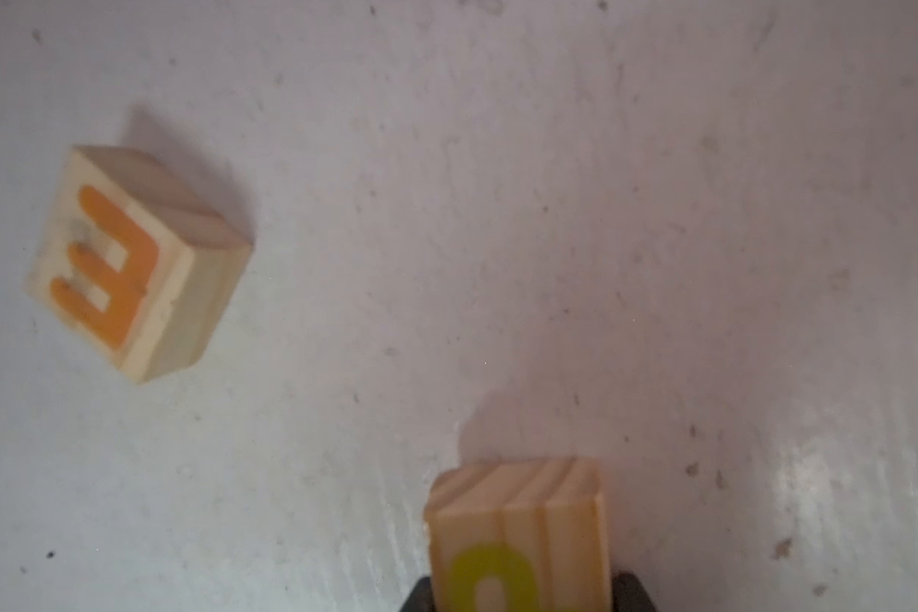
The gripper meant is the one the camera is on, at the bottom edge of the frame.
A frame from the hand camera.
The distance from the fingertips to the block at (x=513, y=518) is 2.6 cm.
